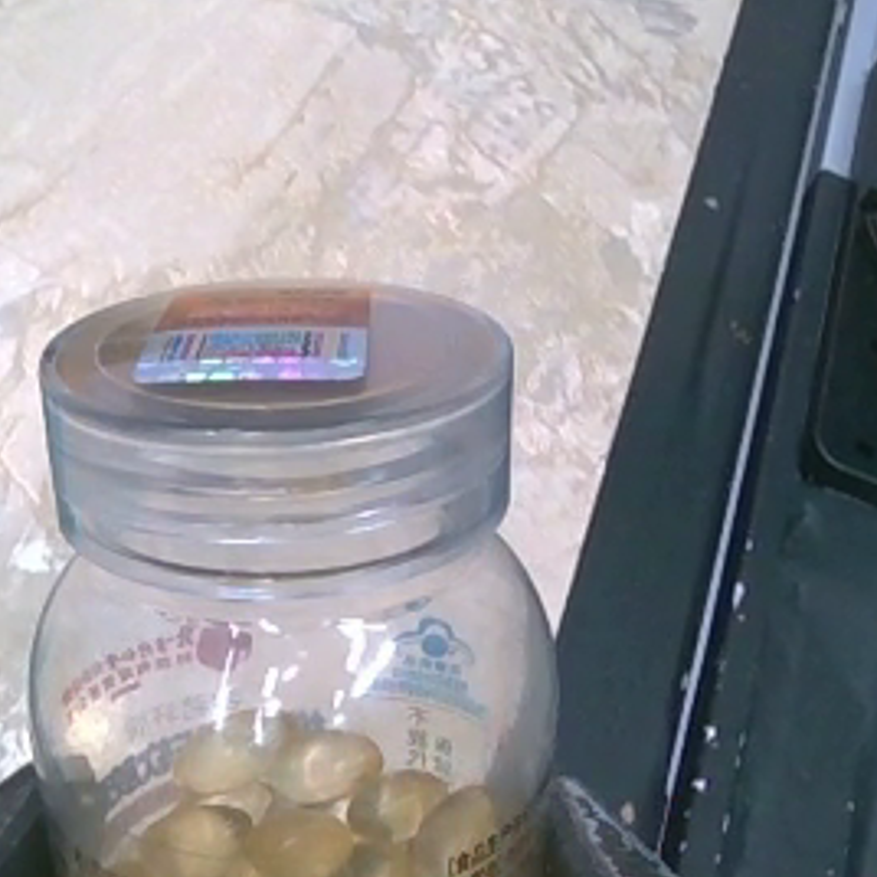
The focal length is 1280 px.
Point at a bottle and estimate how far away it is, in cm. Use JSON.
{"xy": [296, 652], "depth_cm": 10.2}
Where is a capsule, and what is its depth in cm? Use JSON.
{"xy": [315, 767], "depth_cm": 10.6}
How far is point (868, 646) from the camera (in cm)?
32.9
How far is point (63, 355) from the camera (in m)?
0.104
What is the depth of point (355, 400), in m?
0.096
